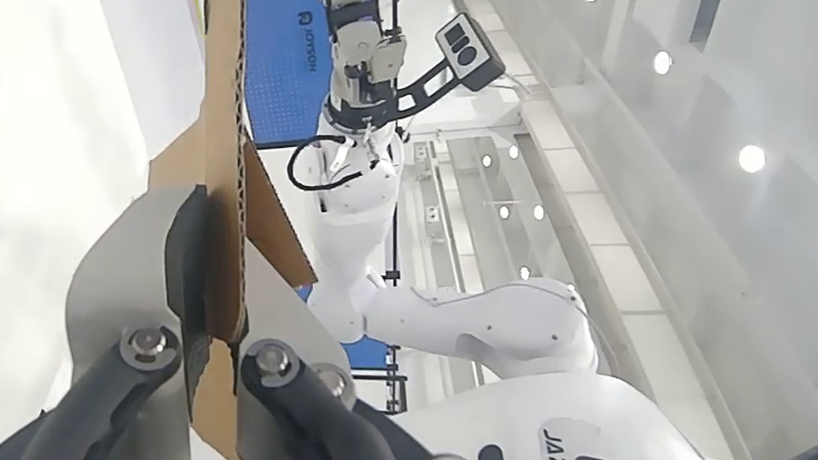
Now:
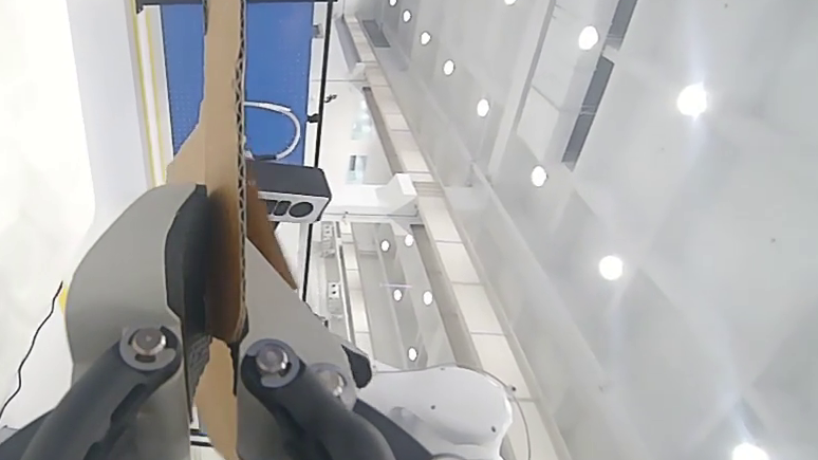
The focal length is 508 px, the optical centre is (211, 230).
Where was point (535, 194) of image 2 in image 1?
[659, 83]
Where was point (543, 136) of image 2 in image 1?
[666, 16]
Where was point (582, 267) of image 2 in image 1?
[718, 161]
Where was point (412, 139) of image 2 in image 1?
[510, 39]
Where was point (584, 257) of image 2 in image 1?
[720, 150]
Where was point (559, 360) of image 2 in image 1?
[694, 267]
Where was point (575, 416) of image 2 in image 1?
[713, 327]
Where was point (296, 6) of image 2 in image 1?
out of view
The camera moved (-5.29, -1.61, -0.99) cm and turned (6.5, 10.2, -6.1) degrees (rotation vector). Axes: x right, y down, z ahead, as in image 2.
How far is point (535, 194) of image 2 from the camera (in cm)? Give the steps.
Match in image 1: (659, 83)
Lens distortion: too large to triangulate
Depth ≈ 542.4 cm
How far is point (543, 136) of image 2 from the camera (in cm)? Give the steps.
Match in image 1: (666, 16)
Lens distortion: too large to triangulate
Depth ≈ 530.7 cm
